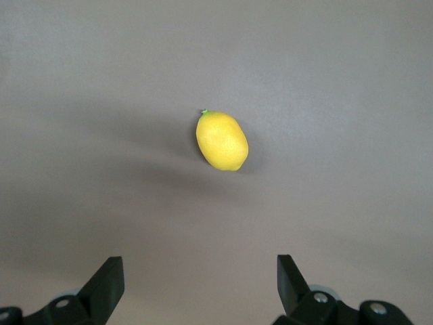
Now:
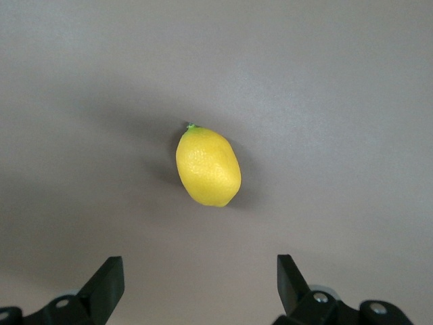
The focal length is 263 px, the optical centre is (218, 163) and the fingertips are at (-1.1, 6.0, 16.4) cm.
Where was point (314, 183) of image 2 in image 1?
[306, 145]
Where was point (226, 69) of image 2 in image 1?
[227, 64]
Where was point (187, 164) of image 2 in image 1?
[206, 138]
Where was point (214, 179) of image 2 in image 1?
[228, 147]
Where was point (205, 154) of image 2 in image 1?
[219, 129]
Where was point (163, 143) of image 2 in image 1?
[183, 128]
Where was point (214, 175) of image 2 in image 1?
[228, 144]
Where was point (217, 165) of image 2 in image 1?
[229, 136]
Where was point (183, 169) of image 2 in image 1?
[203, 143]
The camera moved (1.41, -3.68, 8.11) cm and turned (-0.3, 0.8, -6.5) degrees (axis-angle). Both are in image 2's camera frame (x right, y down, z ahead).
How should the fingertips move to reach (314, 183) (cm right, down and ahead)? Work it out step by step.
Match in image 1: (306, 145)
Lens distortion: small
With the camera's turn undone = (306, 145) rotated by (0.3, -0.8, 6.5) degrees = (304, 154)
Shift in y = 154 − 183 = -29 px
Pixels from centre = 154 − 163 = -9 px
Depth = (focal length × move down − pixels from centre × move ahead) / shift = (263 × (-3.68) − (-9) × 8.11) / (-29) = (-967.84 − (-72.99)) / (-29) = -894.85 / (-29) = 30.9 cm
Right of the camera = (x − centre x) × depth / focal length = (314 − 218) × 30.9 / 263 = 11.3 cm
Down from the camera = (y − centre y) × depth / focal length = (183 − 163) × 30.9 / 263 = 2.3 cm
Offset = (right, down, depth) − fingertips = (11.3, 2.3, 30.9) − (-1.1, 6.0, 16.4) = (12.4, -3.7, 14.5) cm
Would the fingertips close on that exact spot? no
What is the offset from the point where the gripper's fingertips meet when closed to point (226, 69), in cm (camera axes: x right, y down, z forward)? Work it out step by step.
Match in image 1: (227, 64)
Lens distortion: small
With the camera's turn undone = (227, 64) rotated by (0.3, -0.8, 6.5) degrees = (235, 64)
Shift in x = 235 − 226 = 9 px, too small to triangulate
Estimated depth ≈ 29.1 cm
Right of the camera ≈ 1.0 cm
Down from the camera ≈ -10.5 cm
Offset = (right, down, depth) − fingertips = (1.0, -10.5, 29.1) − (-1.1, 6.0, 16.4) = (2.1, -16.5, 12.7) cm
Would the fingertips close on that exact spot? no
